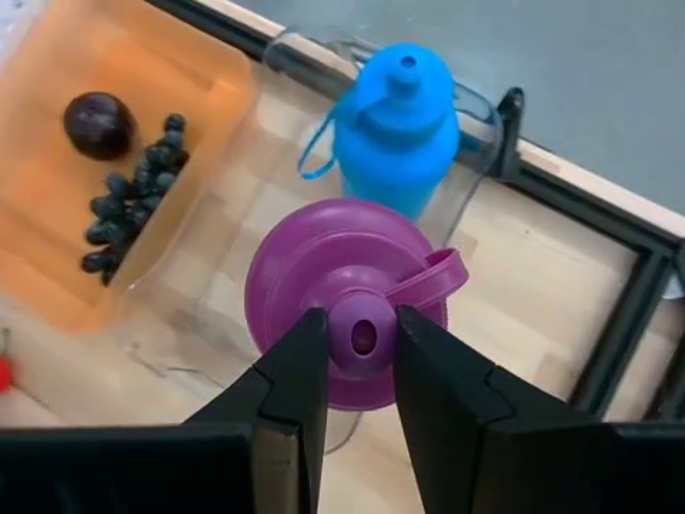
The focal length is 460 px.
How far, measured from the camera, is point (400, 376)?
98mm

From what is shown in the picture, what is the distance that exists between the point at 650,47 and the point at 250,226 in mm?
1403

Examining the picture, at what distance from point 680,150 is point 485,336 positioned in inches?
47.74

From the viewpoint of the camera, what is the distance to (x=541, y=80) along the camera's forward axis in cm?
129.8

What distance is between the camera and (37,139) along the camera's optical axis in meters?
0.43

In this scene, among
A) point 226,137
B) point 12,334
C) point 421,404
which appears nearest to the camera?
point 421,404

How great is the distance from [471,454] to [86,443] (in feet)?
0.17

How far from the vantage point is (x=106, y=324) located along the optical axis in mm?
360

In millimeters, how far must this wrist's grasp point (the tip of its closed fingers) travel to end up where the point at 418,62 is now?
143

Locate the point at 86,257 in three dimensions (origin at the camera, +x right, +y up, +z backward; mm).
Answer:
(-206, -1, -365)

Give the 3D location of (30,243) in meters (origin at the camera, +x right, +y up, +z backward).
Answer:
(-0.286, 0.012, -0.412)

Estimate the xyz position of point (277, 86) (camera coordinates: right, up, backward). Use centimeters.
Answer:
(-6.0, 15.7, -42.3)

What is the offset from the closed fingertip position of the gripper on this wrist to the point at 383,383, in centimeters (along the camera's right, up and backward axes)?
(0.4, -1.4, -0.9)

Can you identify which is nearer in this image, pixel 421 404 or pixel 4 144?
pixel 421 404

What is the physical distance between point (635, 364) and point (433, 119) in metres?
0.28

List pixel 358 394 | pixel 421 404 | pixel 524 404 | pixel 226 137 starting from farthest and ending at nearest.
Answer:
pixel 226 137 → pixel 358 394 → pixel 421 404 → pixel 524 404

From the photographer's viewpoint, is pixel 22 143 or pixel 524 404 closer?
pixel 524 404

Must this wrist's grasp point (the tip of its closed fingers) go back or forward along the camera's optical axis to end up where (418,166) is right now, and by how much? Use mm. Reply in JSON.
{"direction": "forward", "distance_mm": 151}

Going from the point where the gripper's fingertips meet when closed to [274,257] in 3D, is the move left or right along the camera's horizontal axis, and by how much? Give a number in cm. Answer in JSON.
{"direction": "left", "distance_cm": 2.6}

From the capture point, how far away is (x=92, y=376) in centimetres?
39.1

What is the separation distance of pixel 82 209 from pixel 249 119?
0.570 ft

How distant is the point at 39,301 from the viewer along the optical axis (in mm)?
404

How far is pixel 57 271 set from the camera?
1.334ft

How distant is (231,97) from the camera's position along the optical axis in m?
0.42

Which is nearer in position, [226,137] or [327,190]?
[226,137]

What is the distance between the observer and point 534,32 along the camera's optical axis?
132.4cm

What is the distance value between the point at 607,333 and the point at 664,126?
1179 mm
